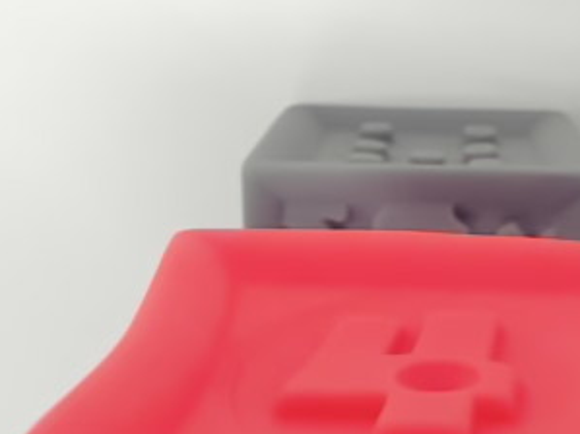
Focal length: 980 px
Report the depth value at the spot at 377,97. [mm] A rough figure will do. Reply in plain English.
Looks like 194 millimetres.
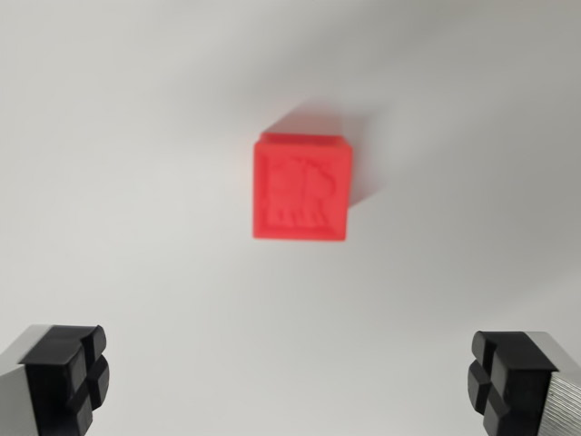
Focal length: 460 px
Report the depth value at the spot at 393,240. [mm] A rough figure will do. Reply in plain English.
Looks like 316 millimetres.
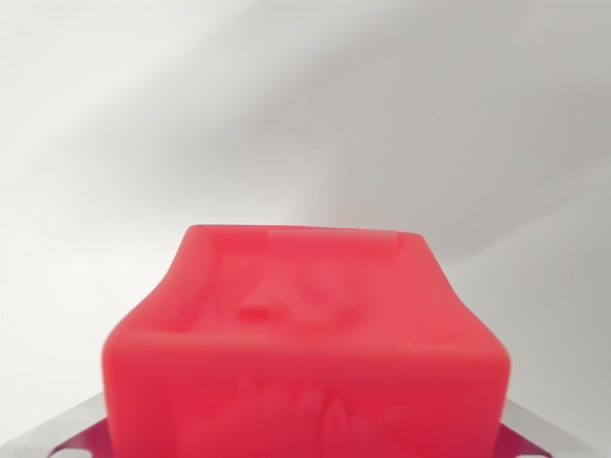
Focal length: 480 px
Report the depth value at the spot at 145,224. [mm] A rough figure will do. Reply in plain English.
Looks like 175 millimetres.
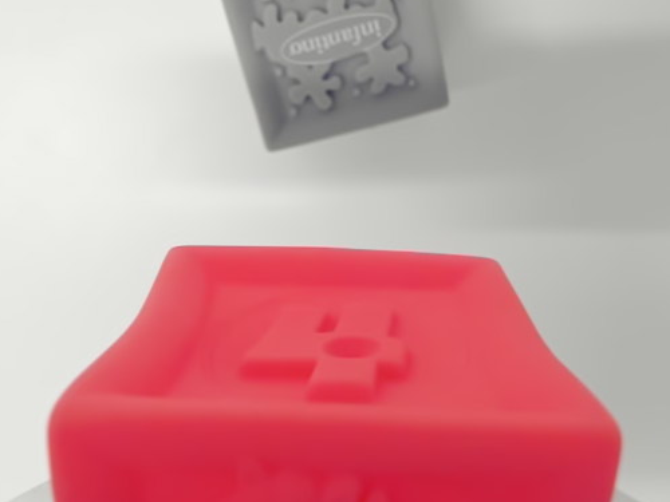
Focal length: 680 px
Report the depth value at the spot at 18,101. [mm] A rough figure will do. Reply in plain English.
Looks like 246 millimetres.
